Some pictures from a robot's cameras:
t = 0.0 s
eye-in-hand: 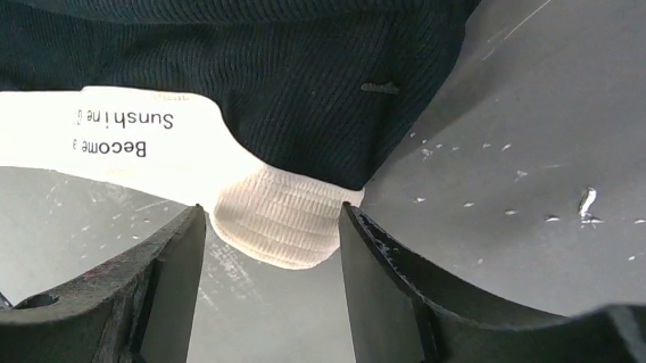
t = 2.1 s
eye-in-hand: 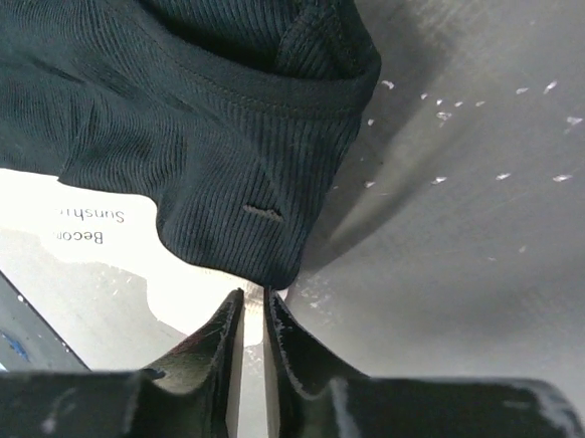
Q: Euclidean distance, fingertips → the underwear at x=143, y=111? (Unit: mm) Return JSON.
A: {"answer_mm": 83}
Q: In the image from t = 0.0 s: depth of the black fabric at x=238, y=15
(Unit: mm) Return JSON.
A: {"answer_mm": 130}
